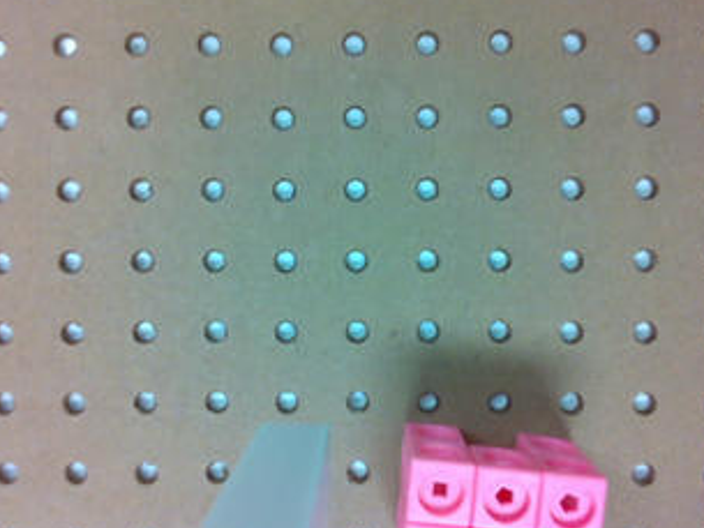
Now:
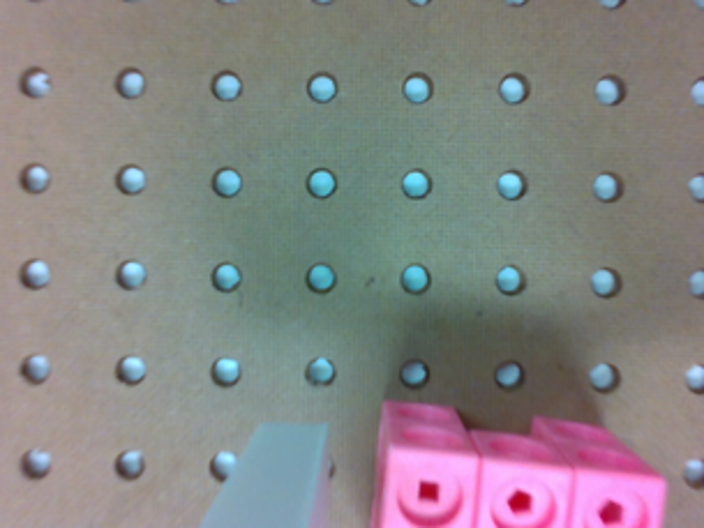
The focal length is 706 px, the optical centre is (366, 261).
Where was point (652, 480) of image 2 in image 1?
[598, 480]
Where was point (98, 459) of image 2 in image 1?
[193, 469]
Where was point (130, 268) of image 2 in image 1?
[214, 326]
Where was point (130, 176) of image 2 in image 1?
[213, 257]
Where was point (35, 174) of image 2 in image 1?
[143, 257]
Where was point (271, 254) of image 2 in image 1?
[319, 314]
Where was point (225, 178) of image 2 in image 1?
[283, 258]
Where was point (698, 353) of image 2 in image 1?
[642, 384]
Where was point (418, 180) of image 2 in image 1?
[429, 257]
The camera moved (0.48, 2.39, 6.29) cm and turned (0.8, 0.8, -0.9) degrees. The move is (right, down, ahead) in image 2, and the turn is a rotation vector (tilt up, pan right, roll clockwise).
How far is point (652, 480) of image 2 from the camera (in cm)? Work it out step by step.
Match in image 1: (598, 480)
Lens distortion: small
Without the rotation = (598, 480) rotated by (-0.8, -0.8, 0.9) degrees = (585, 493)
Disparity in x = 585 - 652 = -67 px
Pixels from centre = 585 - 366 = 219 px
Depth = (focal length * move right - pixels from centre * move ahead) / disparity = (706 * 0.48 - 219 * 6.29) / (-67) = (338.88 - 1377.51) / (-67) = -1038.63 / (-67) = 15.5 cm
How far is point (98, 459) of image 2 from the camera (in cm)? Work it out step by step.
Match in image 1: (193, 469)
Lens distortion: small
Without the rotation = (193, 469) rotated by (-0.8, -0.8, 0.9) degrees = (178, 478)
Disparity in x = 178 - 98 = 80 px
Pixels from centre = 178 - 366 = -188 px
Depth = (focal length * move right - pixels from centre * move ahead) / disparity = (706 * 0.48 - (-188) * 6.29) / 80 = (338.88 - (-1182.52)) / 80 = 1521.4 / 80 = 19.0 cm
